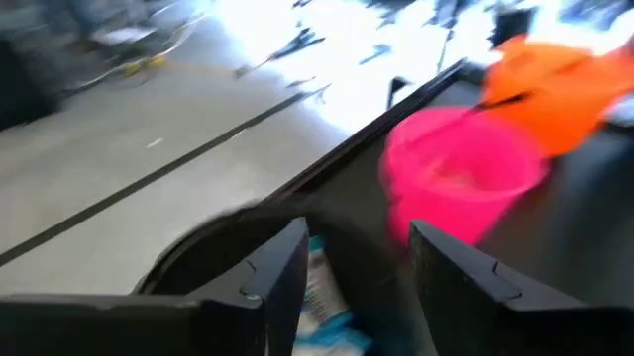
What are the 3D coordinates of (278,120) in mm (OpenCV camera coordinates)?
(-271, -405, 2130)

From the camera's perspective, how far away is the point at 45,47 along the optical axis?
95.80 inches

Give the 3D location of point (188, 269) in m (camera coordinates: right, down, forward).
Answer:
(-0.095, 0.064, 0.231)

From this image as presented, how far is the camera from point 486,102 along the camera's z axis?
1.611ft

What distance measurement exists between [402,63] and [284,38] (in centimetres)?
118.7

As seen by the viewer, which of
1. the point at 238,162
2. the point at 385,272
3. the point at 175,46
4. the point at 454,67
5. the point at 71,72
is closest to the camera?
the point at 385,272

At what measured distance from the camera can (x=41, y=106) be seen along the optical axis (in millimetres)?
2142

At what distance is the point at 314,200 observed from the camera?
0.43 m

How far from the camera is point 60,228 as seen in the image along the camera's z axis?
146.4 centimetres

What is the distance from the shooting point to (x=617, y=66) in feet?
1.48

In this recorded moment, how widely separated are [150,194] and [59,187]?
19.68 inches

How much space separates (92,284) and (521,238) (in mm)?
1486

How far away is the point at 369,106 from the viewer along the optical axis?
7.457ft

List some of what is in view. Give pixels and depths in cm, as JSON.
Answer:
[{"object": "blue-and-white candy", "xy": [322, 296], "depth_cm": 24.9}]

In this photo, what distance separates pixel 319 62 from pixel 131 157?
1.69 m

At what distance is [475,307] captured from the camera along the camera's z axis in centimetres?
6.6

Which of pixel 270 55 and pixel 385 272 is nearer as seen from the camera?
pixel 385 272

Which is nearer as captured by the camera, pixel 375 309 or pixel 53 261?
pixel 375 309
